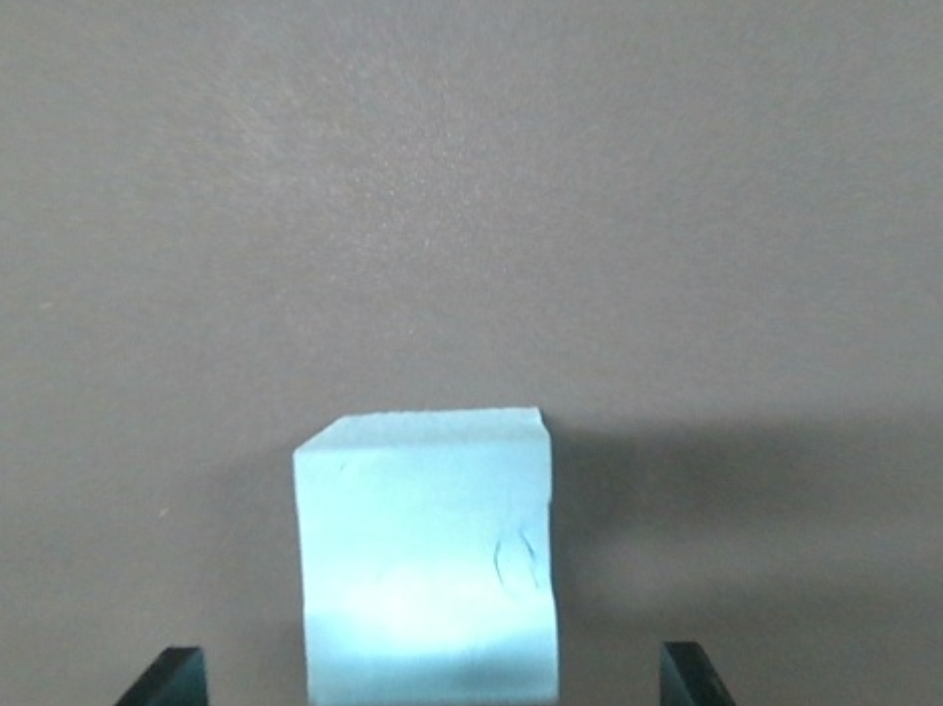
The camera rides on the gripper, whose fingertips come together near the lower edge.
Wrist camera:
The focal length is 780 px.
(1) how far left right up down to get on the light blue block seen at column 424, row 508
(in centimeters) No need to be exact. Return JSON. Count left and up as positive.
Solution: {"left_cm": 0, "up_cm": 4}
